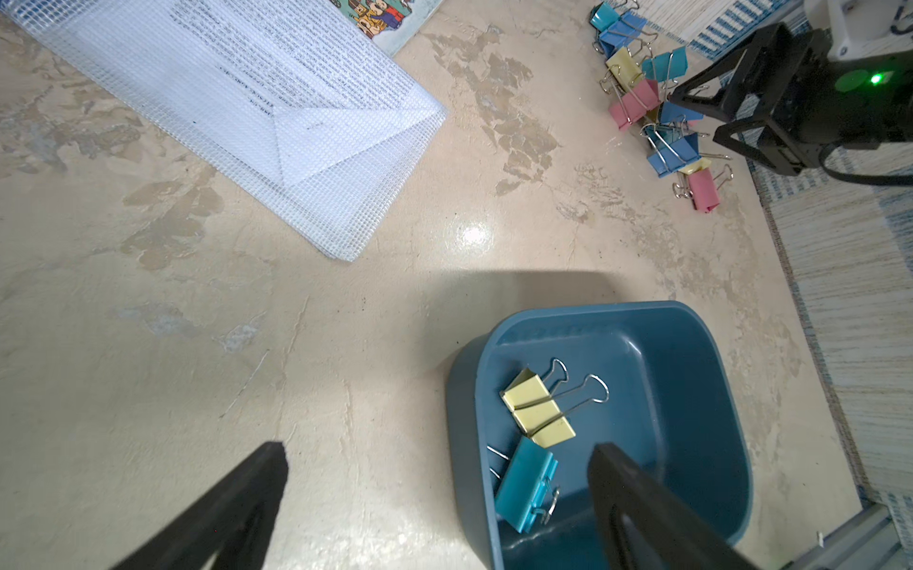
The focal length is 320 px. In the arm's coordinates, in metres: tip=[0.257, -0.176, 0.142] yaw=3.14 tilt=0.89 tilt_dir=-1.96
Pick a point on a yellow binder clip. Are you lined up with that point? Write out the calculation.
Yellow binder clip: at (535, 406)
Where the gripper would land if lowered straight down: (360, 424)
Error right in the picture ≈ 0.127 m
Error up in the picture ≈ 0.008 m
Picture right, in the arm's axes = (cos(yaw), sin(yaw)) = (cos(3.14), sin(3.14)) = (-1.000, 0.002)
Picture up, in the arm's axes = (-sin(yaw), cos(yaw)) = (-0.002, -1.000)
Move = error right * picture right + error up * picture up = 0.127 * (-1.000, 0.002) + 0.008 * (-0.002, -1.000) = (-0.127, -0.008) m
New position = tip + move = (0.257, -0.176) + (-0.127, -0.008) = (0.130, -0.184) m
Distance to move = sqrt((-0.127)^2 + (-0.008)^2) = 0.127 m
Lined up (within 0.02 m)? 0.127 >= 0.02, so no
